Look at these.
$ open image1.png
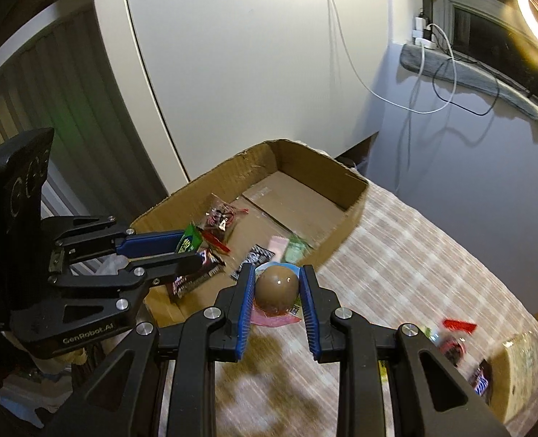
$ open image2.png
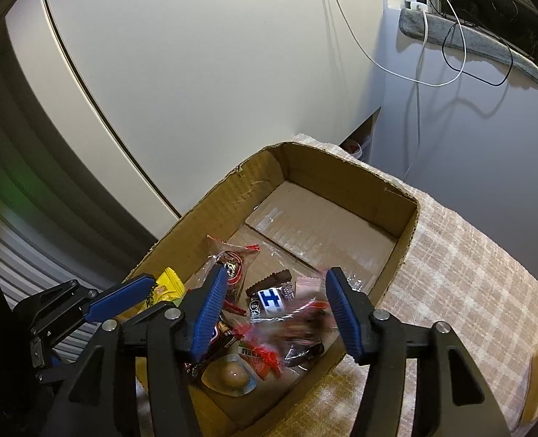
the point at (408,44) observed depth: 0.34 m
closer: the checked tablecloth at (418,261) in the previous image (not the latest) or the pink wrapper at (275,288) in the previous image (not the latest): The pink wrapper
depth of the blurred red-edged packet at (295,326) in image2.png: 0.16 m
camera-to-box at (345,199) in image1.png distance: 0.27 m
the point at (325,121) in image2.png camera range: 0.40 m
